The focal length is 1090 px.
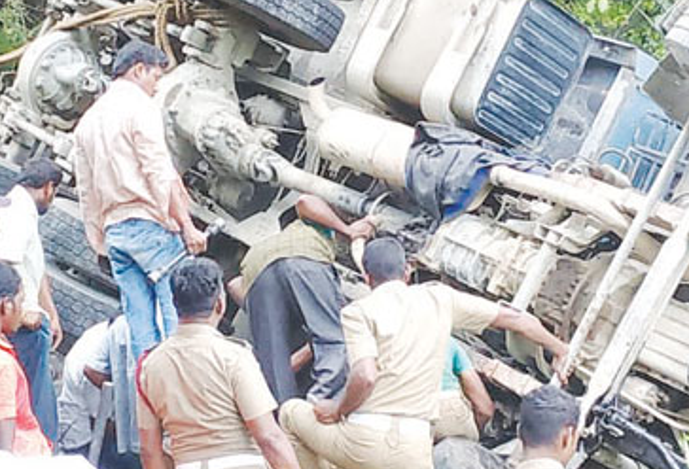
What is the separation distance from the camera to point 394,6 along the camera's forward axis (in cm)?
503

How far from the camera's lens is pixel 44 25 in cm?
627

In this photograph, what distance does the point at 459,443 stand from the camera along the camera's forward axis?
150 inches

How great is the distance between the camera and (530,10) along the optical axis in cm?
476

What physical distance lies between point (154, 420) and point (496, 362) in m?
1.41

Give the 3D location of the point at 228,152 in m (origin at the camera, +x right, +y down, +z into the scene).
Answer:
(-0.52, -0.37, 4.83)

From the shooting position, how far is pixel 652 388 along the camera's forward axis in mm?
3773

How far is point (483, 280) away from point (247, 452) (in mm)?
1301

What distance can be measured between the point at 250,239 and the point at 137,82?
109cm

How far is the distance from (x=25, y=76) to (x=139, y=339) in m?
2.24

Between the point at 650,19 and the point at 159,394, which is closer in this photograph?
the point at 159,394

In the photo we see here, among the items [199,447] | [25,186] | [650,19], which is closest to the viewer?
[199,447]

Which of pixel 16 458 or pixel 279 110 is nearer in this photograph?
pixel 16 458

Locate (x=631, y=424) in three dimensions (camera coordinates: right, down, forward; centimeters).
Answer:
(93, 62, 362)

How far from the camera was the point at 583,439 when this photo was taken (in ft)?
12.1

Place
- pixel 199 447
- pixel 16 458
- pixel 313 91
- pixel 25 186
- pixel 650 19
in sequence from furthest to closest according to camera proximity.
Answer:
pixel 650 19, pixel 313 91, pixel 25 186, pixel 199 447, pixel 16 458

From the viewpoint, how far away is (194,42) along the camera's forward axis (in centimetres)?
512

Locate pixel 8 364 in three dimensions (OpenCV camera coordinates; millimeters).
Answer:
(-975, 376, 3114)

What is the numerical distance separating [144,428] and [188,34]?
2354 mm

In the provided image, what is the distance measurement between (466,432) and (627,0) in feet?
15.7

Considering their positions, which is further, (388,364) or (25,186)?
(25,186)

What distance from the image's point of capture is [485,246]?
13.9ft

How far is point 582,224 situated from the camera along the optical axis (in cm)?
413
